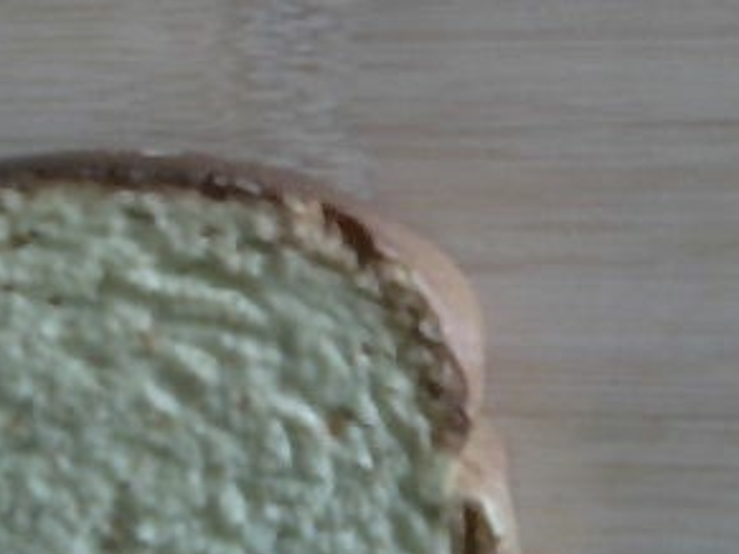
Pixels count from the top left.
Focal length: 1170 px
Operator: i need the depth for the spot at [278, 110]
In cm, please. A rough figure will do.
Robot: 16 centimeters
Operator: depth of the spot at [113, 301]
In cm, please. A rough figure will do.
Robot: 14 centimeters
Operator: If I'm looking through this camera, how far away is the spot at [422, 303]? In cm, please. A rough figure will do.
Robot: 14 centimeters
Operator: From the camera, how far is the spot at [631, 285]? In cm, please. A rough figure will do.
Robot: 15 centimeters
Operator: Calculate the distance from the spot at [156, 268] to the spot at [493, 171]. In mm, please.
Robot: 46 millimeters
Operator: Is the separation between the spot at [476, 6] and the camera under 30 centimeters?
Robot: yep
